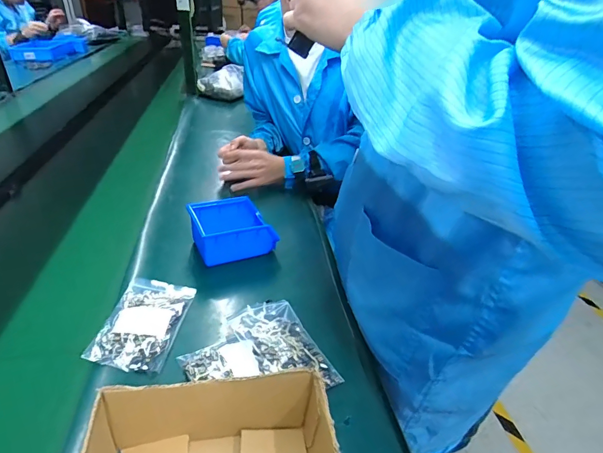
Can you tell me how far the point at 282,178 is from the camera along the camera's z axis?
88.3cm

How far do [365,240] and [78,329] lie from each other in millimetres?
406

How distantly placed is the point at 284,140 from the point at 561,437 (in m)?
1.36

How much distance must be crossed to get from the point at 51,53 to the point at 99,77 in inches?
13.03

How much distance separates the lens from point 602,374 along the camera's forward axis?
53.02 inches

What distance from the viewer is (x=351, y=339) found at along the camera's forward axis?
0.53 meters

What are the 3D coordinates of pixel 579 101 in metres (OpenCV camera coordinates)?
(0.118, -0.053, 0.159)

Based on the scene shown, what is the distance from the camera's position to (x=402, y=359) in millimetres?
436

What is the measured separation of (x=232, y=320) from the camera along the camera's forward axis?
519 mm

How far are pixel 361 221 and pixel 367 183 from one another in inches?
1.93

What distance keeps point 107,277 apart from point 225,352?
275 mm

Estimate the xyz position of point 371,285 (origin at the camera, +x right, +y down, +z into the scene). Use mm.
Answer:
(84, 72, 443)

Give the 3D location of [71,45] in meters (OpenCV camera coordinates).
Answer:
(-1.425, -1.120, 2.244)

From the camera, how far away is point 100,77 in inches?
80.77

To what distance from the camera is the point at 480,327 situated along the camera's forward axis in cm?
36.8

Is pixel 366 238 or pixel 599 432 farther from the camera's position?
pixel 599 432

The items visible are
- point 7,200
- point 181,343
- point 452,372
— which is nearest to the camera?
point 452,372

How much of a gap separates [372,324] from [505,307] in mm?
156

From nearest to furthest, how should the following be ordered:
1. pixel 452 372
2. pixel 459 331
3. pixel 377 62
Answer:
pixel 377 62, pixel 459 331, pixel 452 372

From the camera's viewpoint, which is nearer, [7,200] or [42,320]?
[42,320]

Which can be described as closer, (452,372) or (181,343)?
(452,372)

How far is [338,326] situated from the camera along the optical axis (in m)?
0.54

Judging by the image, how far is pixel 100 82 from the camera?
2044 mm
